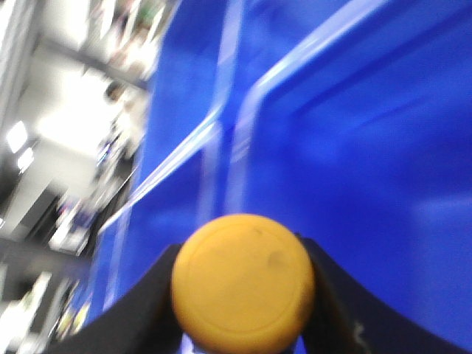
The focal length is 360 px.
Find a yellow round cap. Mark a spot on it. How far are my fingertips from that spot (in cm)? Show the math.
Where the fingertips would meet: pixel (243, 268), depth ≈ 11.7 cm
Yellow round cap: pixel (243, 276), depth ≈ 8.9 cm
Ahead = object depth - fingertip depth = 8.9 - 11.7 = -2.8 cm
Right of the fingertips ≈ -0.1 cm
Down from the fingertips ≈ -0.5 cm
Straight-line distance = √(ahead² + right² + down²) = √((-2.8)² + (-0.1)² + (-0.5)²) = 2.8 cm
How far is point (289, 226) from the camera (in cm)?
24.1
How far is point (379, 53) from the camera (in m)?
0.183
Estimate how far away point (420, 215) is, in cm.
29.1
